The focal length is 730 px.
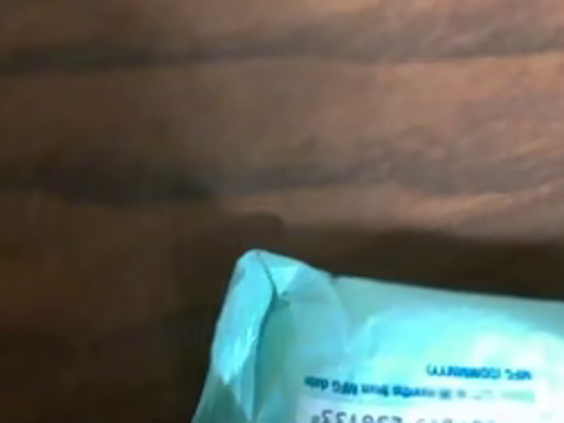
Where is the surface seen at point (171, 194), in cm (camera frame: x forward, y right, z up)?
(9.3, -1.4, 0.2)

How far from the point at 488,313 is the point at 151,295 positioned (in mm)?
44

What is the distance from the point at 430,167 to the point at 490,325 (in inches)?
1.01

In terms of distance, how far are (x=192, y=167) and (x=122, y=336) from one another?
0.023 meters

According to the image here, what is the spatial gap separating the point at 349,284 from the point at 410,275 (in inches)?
0.63

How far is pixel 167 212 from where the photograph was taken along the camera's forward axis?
0.093 m

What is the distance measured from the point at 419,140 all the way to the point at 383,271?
2.0 cm

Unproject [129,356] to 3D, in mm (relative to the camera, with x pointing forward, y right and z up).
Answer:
(92, -20, -19)

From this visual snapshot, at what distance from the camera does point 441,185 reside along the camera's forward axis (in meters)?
0.110

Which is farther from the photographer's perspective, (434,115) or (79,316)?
(434,115)

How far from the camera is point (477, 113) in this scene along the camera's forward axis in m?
0.113

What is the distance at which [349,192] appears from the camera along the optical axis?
4.09 inches

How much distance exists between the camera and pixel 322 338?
9.1 centimetres

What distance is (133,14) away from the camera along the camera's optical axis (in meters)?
0.091

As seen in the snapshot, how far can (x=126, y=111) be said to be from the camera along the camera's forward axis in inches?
3.58

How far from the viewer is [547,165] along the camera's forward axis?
118 mm

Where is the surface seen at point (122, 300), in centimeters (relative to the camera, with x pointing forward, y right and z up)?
(9.1, -2.0, -1.1)

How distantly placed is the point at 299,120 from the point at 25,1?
38 mm

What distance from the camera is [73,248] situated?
3.48 inches
